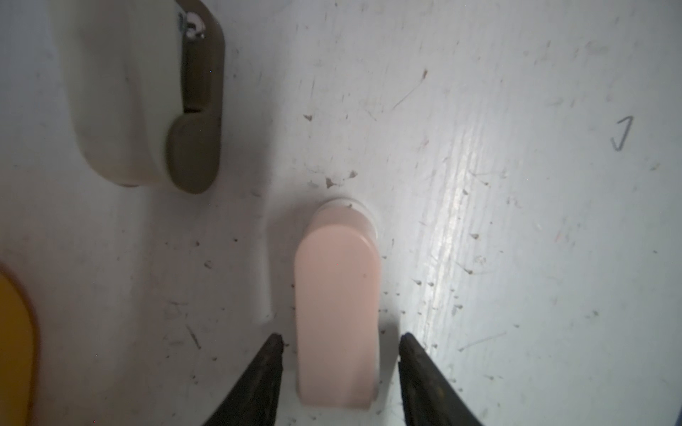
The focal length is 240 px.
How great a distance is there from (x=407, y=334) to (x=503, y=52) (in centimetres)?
10.6

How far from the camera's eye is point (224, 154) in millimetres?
97

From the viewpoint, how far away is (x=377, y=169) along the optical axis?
3.76 inches

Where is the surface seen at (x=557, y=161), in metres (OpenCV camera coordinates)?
(0.084, -0.017, 0.092)

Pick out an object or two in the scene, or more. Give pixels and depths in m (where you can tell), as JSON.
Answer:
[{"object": "white stapler", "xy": [125, 92], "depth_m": 0.063}, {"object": "pink stapler", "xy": [337, 295]}]

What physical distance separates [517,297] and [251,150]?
121 mm

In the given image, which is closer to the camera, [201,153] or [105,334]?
[201,153]

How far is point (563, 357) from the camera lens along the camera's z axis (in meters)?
0.099

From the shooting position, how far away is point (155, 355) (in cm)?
10.6

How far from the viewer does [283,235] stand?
0.099 metres

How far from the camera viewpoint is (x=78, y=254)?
104 mm

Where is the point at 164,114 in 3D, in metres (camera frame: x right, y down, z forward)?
(-0.051, -0.026, 0.070)

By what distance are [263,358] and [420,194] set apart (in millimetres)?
79

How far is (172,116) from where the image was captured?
0.240 feet

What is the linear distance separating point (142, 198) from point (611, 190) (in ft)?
0.617

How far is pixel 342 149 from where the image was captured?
0.095 meters
